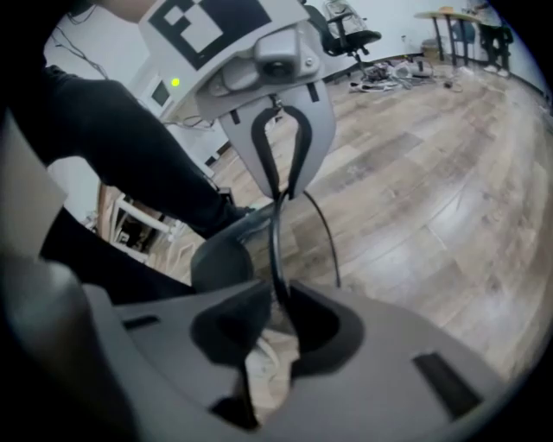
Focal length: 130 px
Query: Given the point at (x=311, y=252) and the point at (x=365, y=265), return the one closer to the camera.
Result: point at (x=365, y=265)
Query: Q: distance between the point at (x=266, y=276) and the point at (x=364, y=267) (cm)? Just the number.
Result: 25.8
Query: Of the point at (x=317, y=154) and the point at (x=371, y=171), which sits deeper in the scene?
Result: point at (x=371, y=171)
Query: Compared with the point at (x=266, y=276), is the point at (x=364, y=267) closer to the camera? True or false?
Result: true
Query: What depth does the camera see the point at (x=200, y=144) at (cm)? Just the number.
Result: 135.9
